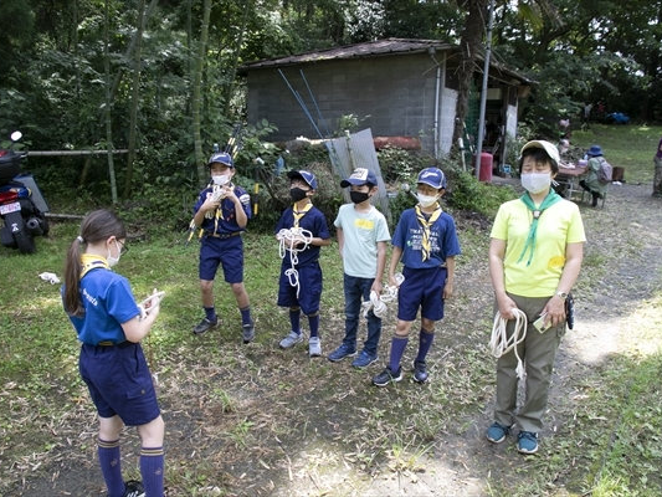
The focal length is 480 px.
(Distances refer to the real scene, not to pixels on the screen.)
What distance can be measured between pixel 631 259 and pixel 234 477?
691cm

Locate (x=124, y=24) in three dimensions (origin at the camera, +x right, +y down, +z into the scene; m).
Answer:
(-4.04, -4.40, 9.39)

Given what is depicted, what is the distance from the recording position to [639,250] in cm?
775

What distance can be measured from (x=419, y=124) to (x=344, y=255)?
27.8 feet

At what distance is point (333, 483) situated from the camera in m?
2.68

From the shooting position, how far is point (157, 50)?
26.9 ft

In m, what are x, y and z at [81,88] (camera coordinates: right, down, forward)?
(-4.73, -3.02, 9.06)

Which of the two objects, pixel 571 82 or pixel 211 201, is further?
pixel 571 82

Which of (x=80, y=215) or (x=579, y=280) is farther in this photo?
(x=80, y=215)

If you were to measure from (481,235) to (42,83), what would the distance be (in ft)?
27.5

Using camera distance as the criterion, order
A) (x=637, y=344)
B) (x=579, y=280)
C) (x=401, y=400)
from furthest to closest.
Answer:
(x=579, y=280) > (x=637, y=344) > (x=401, y=400)

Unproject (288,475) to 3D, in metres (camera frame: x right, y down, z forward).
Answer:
(-0.24, 1.29, 2.75)

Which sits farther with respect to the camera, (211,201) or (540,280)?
(211,201)

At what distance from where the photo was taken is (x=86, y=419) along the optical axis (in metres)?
3.16

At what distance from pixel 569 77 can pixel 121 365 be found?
62.4 ft

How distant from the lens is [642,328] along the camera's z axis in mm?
4873

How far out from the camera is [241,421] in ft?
10.5

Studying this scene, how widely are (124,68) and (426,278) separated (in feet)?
22.9

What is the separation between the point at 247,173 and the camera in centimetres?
780

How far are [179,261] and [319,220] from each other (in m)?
3.10

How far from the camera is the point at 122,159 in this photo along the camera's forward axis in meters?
8.74

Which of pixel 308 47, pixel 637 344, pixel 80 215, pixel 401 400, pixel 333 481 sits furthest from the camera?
pixel 308 47

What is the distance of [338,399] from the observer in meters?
3.50
